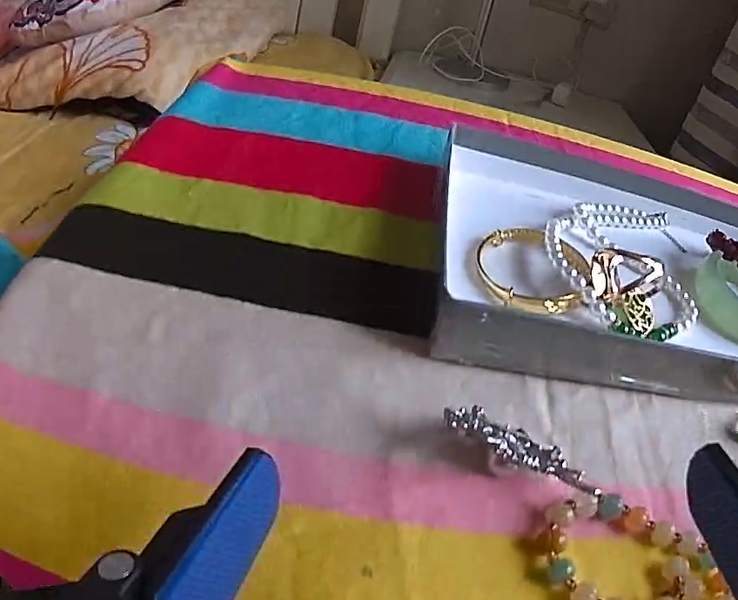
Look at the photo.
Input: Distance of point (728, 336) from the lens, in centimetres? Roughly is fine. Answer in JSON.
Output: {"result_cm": 25}
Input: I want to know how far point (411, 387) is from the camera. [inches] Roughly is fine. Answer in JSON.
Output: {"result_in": 8}
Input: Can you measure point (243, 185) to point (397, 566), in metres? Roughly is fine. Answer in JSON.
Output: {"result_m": 0.22}
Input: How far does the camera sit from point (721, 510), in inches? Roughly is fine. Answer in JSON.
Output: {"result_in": 3}
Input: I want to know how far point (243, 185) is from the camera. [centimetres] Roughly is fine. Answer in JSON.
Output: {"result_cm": 30}
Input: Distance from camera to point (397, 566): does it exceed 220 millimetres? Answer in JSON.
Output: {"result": false}
